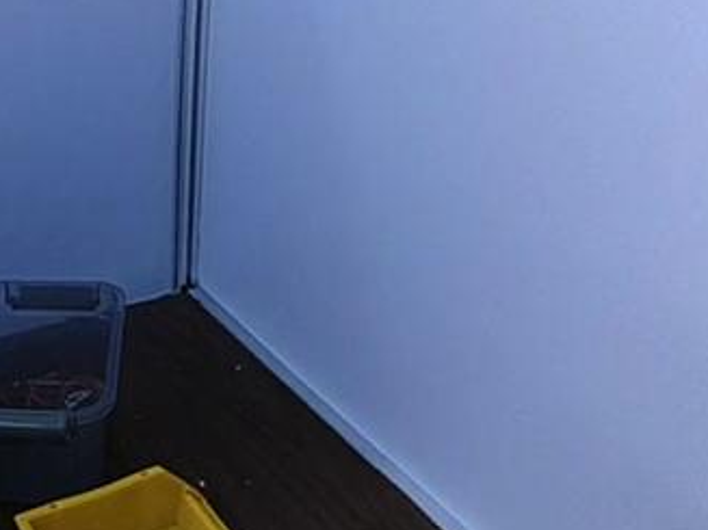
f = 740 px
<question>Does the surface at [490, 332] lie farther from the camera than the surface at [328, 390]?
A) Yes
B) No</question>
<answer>B</answer>
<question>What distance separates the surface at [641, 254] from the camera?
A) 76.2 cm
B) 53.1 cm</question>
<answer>B</answer>
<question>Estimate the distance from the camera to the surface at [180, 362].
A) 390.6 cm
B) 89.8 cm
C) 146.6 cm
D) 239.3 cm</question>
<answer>B</answer>
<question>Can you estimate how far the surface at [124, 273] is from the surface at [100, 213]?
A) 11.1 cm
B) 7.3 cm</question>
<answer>A</answer>
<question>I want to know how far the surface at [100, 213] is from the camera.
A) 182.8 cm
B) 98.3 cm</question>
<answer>B</answer>
